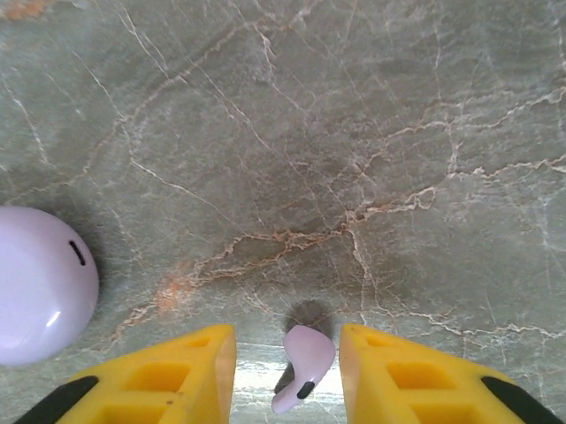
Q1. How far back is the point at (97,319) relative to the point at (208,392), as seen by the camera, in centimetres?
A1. Approximately 5.4 centimeters.

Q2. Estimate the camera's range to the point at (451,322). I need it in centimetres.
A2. Approximately 10.6 centimeters.

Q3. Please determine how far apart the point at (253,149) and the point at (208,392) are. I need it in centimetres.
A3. Approximately 6.6 centimeters.

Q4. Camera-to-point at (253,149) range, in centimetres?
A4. Approximately 10.5 centimeters.

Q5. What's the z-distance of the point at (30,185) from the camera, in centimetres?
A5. Approximately 11.4 centimeters.

